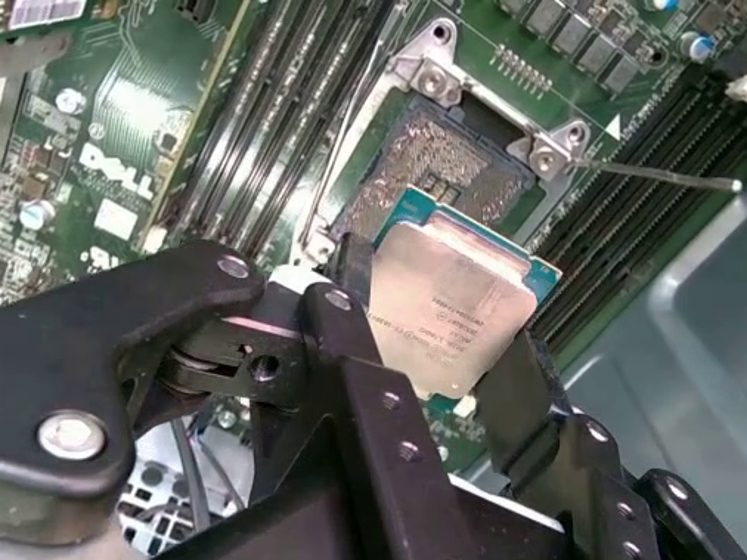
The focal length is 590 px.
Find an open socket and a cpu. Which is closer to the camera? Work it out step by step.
Open socket: at (439, 155), depth ≈ 20.0 cm
Cpu: at (461, 290), depth ≈ 14.3 cm
Comparison: 14.3 < 20.0
Answer: cpu
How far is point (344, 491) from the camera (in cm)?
7.6
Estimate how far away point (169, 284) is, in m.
0.091
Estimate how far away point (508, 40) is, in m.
0.182
